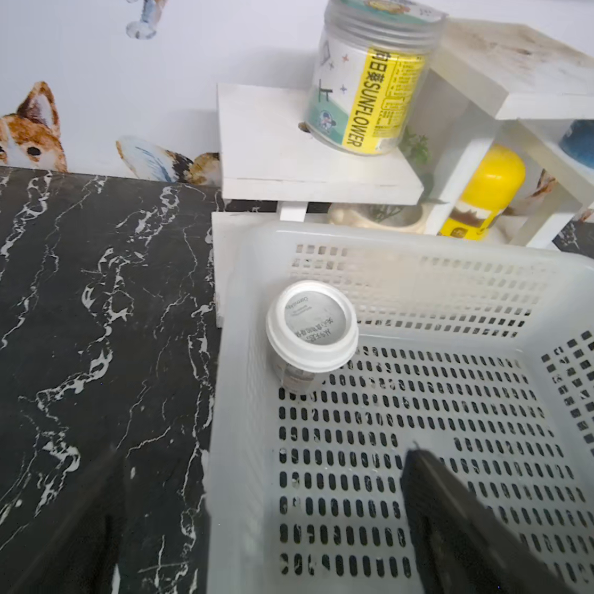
To center the white tiered stand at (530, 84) on the tool axis, the gripper moves 168 millimetres right and 82 millimetres up.
From the fingertips, the distance to the yellow-labelled jar at (498, 179) comes to 377 millimetres.
Aligning the TCP with the white slotted basket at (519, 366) requires a shift to the right.
The distance between the lens and the white slotted basket is 364 millimetres.
